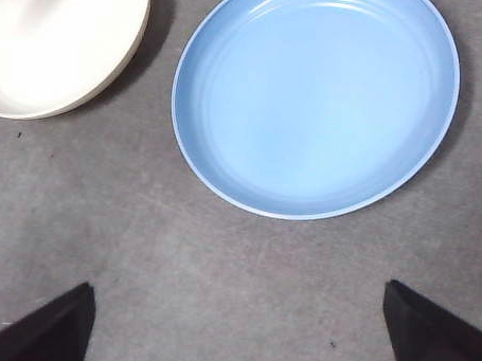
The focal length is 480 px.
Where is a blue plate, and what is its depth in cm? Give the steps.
Pixel: (317, 90)
Edges: (172, 90), (459, 90)
Span in the image = 459 − 172 = 287 px
True span ≈ 20.0 cm
Depth = focal length × true span / span in the image = 480 × 20.0 / 287 = 33.4 cm
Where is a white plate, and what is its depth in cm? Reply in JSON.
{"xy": [50, 20], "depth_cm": 44.7}
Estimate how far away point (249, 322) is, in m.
0.319
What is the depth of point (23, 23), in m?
0.456
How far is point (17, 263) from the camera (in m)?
0.381
